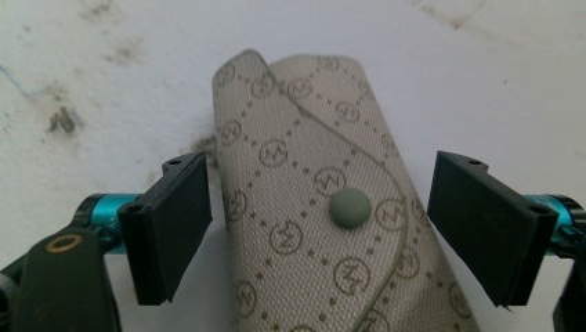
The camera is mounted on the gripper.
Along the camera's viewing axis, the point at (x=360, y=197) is 0.077 m out.
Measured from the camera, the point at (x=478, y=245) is 0.074 m away.
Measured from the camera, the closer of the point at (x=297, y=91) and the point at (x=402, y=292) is the point at (x=402, y=292).
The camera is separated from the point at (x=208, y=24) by 0.156 m.
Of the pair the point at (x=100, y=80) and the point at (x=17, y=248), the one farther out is the point at (x=100, y=80).
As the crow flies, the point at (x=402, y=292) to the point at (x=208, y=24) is 0.152 m.
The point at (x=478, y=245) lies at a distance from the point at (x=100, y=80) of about 0.160 m.
